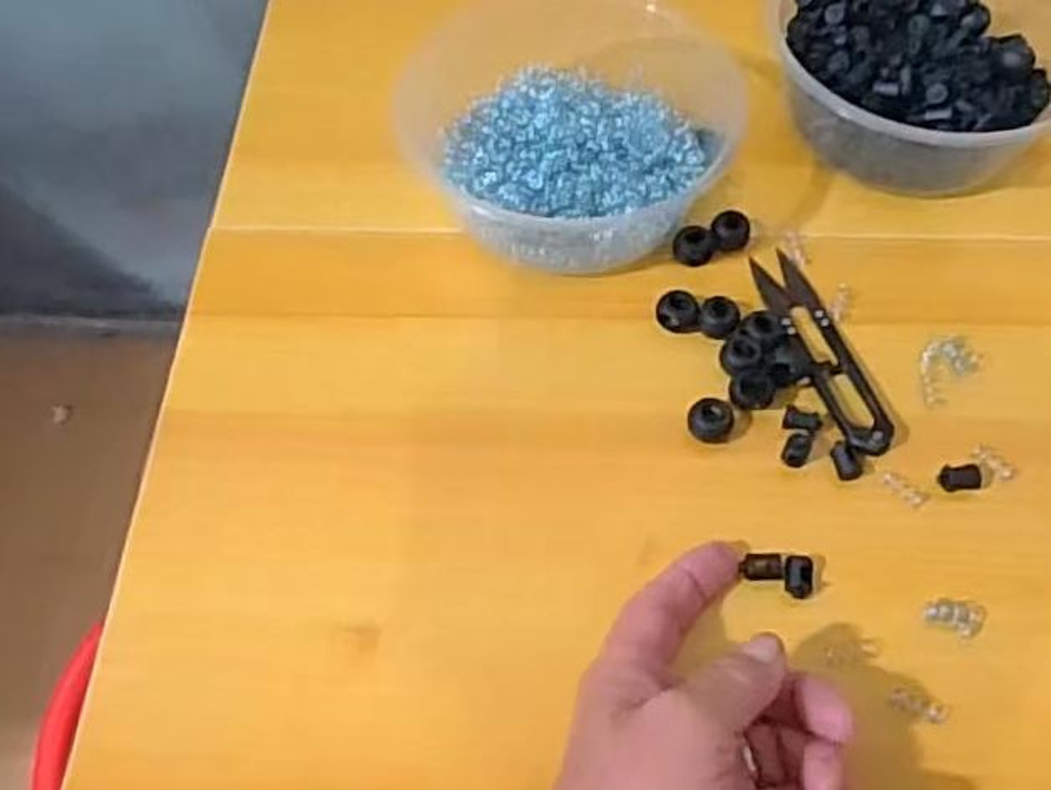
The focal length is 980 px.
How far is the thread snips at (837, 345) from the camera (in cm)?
39.6
